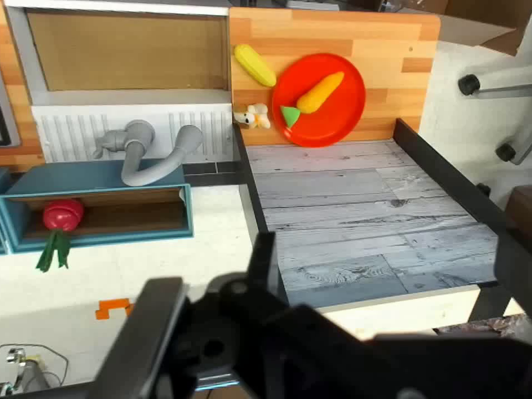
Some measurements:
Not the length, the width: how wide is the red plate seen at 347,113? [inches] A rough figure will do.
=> 7 in
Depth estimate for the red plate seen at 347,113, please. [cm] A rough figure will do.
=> 80 cm
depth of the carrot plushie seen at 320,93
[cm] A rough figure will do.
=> 76 cm
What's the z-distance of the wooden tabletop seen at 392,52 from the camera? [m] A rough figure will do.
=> 0.77 m
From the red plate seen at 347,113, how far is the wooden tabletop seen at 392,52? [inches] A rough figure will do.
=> 6 in
